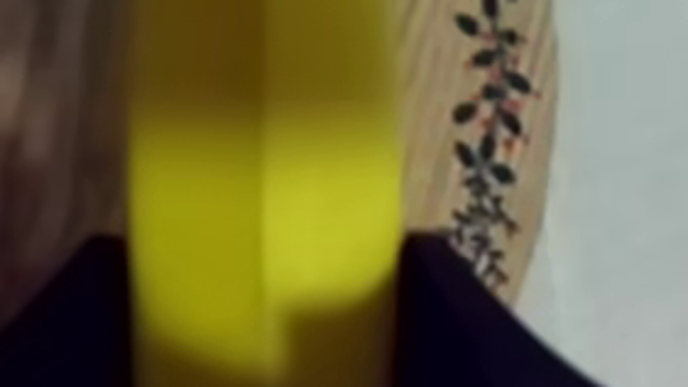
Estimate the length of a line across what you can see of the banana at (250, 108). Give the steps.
Physical size ≈ 3.4 cm
Edge pixels: (128, 110), (395, 106)
Size in the image = √((395 - 128)² + (110 - 106)²) = 267 px
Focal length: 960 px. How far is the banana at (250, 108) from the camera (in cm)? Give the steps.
Distance from the camera = focal length × physical size / size in the image = 960 × 3.4 / 267 = 12.2 cm
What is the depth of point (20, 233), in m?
0.184
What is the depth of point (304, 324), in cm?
11.4
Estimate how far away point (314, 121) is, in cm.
11.6
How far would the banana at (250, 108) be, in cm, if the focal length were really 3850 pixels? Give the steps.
Distance from the camera = focal length × physical size / size in the image = 3850 × 3.4 / 267 = 49.0 cm
